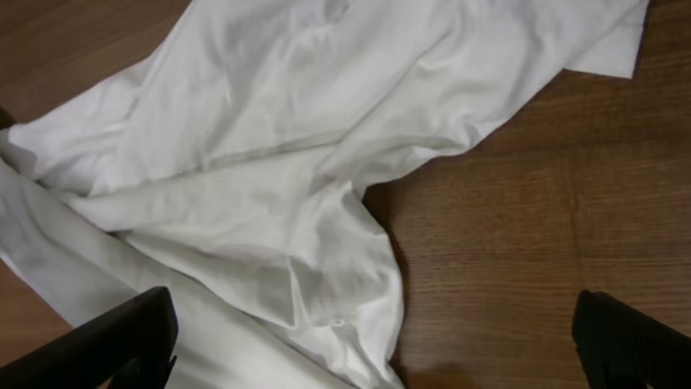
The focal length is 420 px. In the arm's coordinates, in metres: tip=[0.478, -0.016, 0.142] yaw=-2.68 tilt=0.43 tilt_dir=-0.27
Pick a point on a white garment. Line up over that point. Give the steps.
White garment: pixel (363, 44)
Going straight down, the gripper lands at: (471, 181)
Gap right in the image ≈ -0.066 m
Gap up in the image ≈ 0.079 m
Image right, in the arm's axes = (cos(yaw), sin(yaw)) = (cos(-2.68), sin(-2.68)) = (-0.895, -0.445)
Image up, in the arm's axes = (-sin(yaw), cos(yaw)) = (0.445, -0.895)
Move = gap right · image right + gap up · image up = -0.066 · (-0.895, -0.445) + 0.079 · (0.445, -0.895) = (0.094, -0.041) m
New position = tip + move = (0.478, -0.016) + (0.094, -0.041) = (0.572, -0.057) m
Distance to move = √(0.094² + (-0.041)²) = 0.103 m
Lined up to begin with (within 0.02 m)? 0.103 ≥ 0.02, so no
